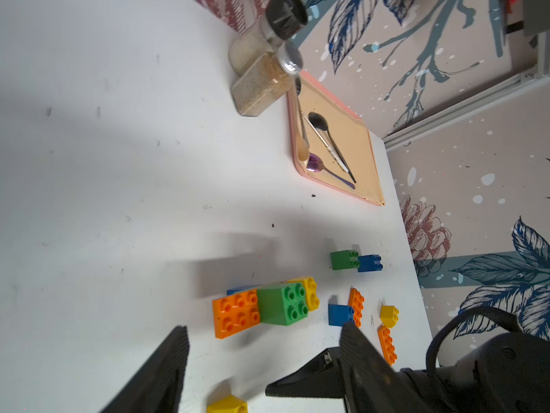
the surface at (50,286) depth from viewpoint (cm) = 18
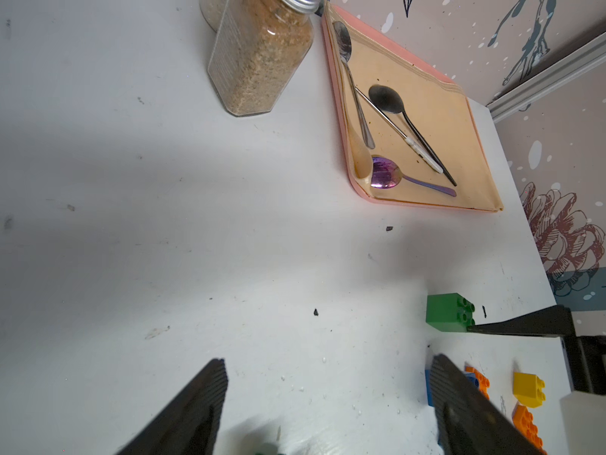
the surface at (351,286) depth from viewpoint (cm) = 25
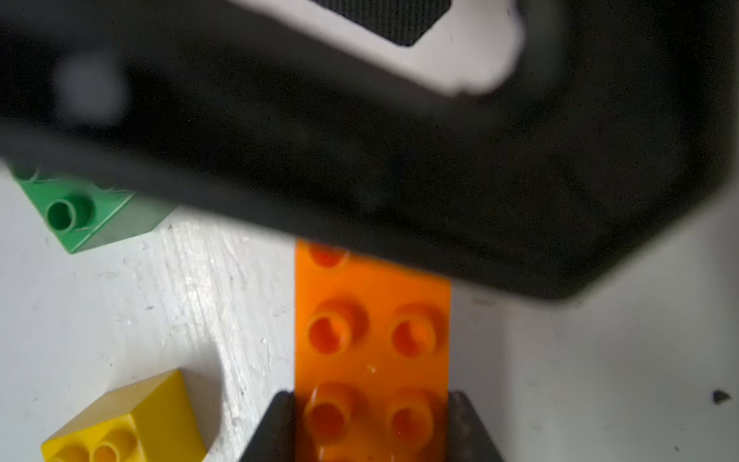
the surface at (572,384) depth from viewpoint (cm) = 16
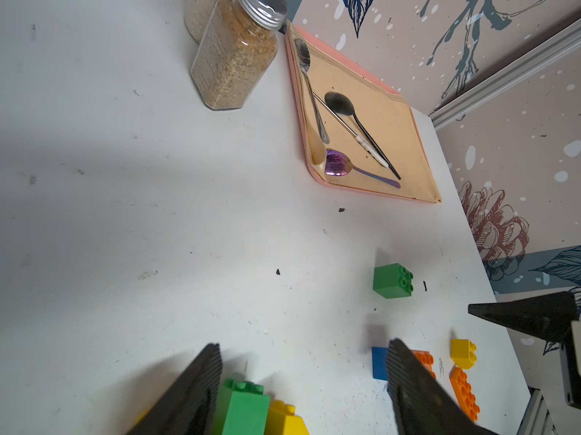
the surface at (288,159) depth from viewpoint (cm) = 32
